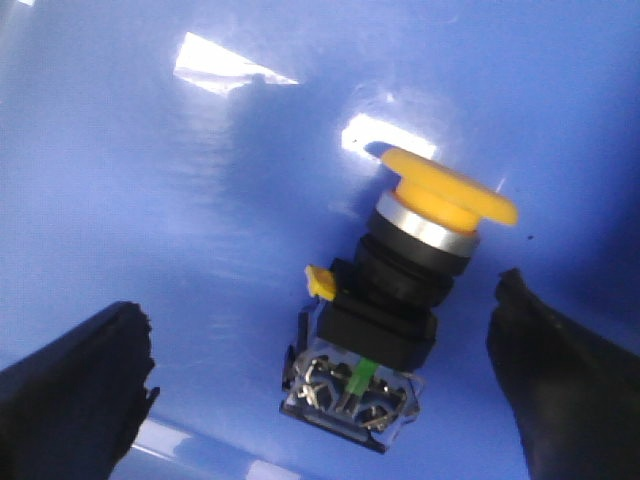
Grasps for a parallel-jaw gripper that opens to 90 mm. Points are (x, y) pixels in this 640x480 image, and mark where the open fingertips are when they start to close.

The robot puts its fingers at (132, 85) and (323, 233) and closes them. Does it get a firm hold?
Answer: No

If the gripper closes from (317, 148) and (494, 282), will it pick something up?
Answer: Yes

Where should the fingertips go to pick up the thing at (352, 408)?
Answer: [[272, 246], [465, 320]]

